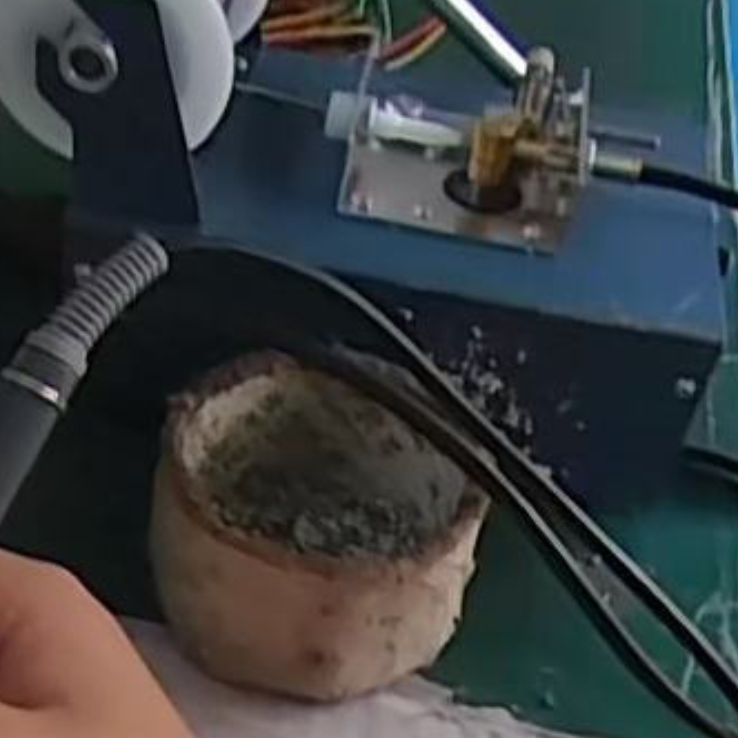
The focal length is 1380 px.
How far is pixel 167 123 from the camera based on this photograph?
0.352 m

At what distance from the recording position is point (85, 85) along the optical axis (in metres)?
0.345

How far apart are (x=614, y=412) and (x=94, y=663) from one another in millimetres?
184

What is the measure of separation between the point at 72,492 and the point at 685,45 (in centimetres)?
56.7

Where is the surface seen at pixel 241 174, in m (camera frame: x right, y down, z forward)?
(-0.035, -0.053, 0.383)

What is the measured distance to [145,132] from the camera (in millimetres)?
352

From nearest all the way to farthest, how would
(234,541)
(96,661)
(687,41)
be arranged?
(96,661) < (234,541) < (687,41)

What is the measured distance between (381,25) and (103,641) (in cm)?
37.4

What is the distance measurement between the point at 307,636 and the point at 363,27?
0.310m

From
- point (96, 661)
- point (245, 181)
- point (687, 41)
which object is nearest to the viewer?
point (96, 661)

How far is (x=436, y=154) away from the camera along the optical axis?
1.346 ft

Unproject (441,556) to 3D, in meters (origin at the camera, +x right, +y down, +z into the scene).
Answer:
(0.017, 0.045, 0.328)

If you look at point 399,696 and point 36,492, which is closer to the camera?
point 399,696

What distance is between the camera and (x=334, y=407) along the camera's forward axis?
383mm

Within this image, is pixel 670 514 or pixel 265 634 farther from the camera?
pixel 670 514

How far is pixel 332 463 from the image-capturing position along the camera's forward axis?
1.288 ft

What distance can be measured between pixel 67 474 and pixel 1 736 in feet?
0.559

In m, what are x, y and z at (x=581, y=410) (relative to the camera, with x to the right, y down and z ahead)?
(0.059, 0.012, 0.389)

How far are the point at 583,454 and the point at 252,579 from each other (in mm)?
121

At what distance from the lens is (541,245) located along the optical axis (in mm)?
385

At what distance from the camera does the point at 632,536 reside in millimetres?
408

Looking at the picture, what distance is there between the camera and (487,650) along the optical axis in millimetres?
361
